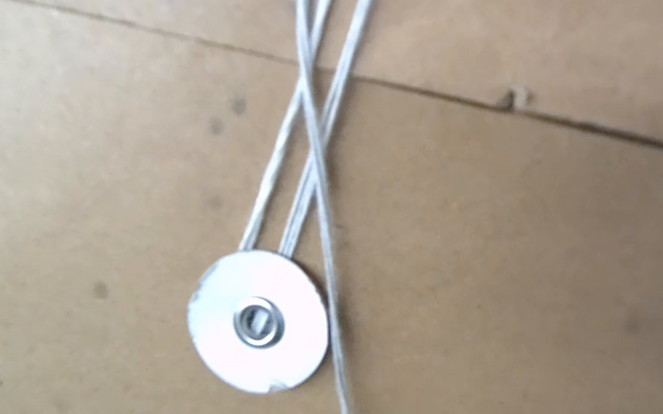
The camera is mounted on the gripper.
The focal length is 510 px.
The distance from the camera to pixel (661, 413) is eight centimetres.
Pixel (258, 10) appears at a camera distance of eight centimetres.
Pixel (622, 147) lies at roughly seven centimetres from the camera.
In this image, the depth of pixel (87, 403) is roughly ten centimetres.
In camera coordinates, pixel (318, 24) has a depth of eight centimetres.
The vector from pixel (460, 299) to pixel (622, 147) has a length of three centimetres.
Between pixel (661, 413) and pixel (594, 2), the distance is six centimetres.
